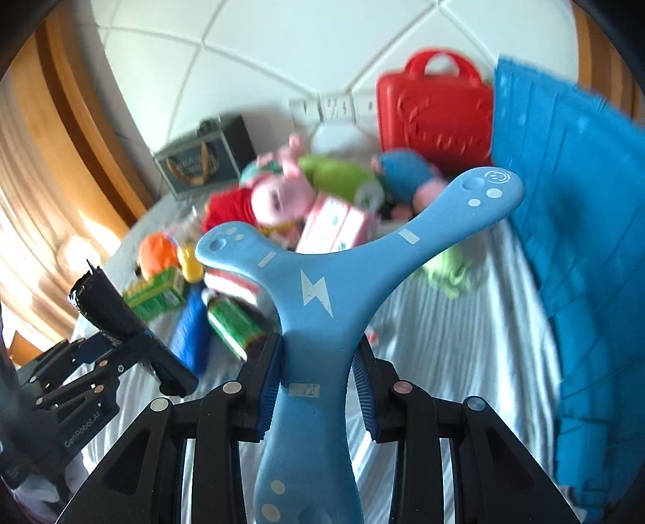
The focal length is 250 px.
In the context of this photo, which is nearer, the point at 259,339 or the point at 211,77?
the point at 259,339

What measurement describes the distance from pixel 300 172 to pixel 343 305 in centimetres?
28.4

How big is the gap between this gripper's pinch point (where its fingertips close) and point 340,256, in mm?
47

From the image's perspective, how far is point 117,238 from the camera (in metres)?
0.807

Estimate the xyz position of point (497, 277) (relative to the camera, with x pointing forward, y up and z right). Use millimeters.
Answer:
(302, -4, 269)

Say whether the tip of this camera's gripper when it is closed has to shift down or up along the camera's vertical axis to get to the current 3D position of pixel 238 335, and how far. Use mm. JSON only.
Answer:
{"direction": "down", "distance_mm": 39}

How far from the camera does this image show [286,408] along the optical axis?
9.0 cm

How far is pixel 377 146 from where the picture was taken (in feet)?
1.991

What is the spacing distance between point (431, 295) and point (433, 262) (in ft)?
0.154

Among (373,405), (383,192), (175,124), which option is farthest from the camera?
(175,124)

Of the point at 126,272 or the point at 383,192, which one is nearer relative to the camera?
the point at 383,192

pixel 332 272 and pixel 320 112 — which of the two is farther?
pixel 320 112

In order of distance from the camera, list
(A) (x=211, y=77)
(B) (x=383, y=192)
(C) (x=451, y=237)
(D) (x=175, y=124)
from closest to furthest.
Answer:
(C) (x=451, y=237), (B) (x=383, y=192), (A) (x=211, y=77), (D) (x=175, y=124)

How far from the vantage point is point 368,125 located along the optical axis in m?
0.560

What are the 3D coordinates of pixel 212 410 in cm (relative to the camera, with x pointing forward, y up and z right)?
(6.1, -4.0, -3.1)

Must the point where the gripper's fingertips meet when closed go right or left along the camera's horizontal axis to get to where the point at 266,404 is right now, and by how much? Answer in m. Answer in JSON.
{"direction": "left", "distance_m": 0.018}

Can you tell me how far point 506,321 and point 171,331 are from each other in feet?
1.725

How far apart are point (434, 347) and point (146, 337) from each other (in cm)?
30.8

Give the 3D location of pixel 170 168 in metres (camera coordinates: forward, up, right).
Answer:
(0.570, 0.305, -0.421)

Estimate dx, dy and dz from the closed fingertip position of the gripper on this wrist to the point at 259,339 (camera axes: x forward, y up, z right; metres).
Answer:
(0.159, -0.042, -0.072)

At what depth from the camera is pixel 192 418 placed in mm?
63

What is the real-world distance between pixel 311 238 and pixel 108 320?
0.871 ft

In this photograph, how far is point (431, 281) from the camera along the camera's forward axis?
334 mm

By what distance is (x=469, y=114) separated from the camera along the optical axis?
13.57 inches

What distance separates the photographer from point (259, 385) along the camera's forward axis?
0.076 metres

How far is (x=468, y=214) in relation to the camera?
4.33 inches

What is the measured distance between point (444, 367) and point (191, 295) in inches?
15.26
